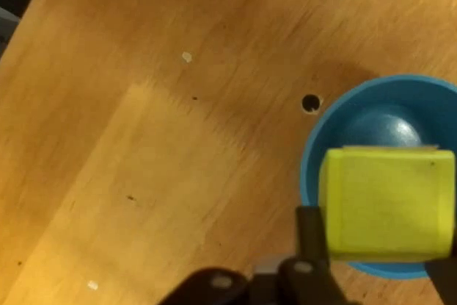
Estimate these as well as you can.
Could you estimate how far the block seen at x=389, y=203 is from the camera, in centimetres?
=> approximately 15.1 cm
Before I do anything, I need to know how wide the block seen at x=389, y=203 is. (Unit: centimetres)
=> approximately 3.8 cm
